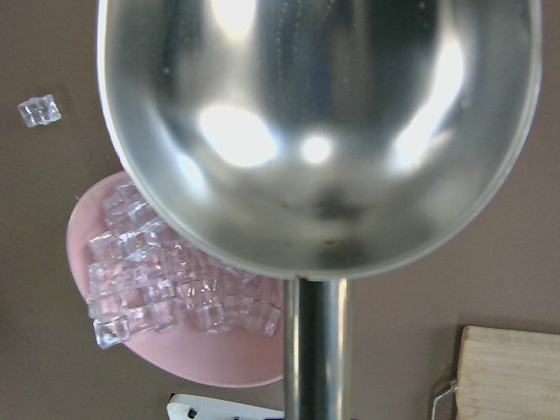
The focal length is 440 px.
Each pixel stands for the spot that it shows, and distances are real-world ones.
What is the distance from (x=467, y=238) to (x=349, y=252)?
27.6 centimetres

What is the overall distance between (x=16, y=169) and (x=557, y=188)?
48.1cm

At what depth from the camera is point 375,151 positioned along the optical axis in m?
0.11

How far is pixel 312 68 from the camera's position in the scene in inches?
4.56

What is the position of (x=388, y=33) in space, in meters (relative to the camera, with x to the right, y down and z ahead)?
(0.028, -0.046, 0.114)

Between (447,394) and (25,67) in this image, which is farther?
(447,394)

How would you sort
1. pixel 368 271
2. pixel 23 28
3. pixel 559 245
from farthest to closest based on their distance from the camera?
pixel 23 28 → pixel 559 245 → pixel 368 271

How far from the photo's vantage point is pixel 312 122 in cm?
11.4

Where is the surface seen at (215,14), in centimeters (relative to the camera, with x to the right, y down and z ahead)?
(-1.7, -5.0, 11.3)

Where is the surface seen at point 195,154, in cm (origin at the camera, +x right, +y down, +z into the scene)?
(-2.1, -1.4, 10.8)

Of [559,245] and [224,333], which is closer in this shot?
[559,245]

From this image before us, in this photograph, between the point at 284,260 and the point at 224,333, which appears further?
the point at 224,333

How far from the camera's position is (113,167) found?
41.1 centimetres

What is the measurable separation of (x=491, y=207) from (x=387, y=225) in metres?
0.26

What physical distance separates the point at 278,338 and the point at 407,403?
185 millimetres

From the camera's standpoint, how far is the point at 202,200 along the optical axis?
105mm

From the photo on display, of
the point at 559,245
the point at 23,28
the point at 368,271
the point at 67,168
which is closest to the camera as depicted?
the point at 368,271

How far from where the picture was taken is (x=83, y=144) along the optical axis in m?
0.41

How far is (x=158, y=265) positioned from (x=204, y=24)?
0.28 m

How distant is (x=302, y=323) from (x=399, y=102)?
6.0 centimetres

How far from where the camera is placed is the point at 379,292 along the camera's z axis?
40.1 centimetres

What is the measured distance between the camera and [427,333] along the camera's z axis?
0.41m

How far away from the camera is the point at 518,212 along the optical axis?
32.4 cm
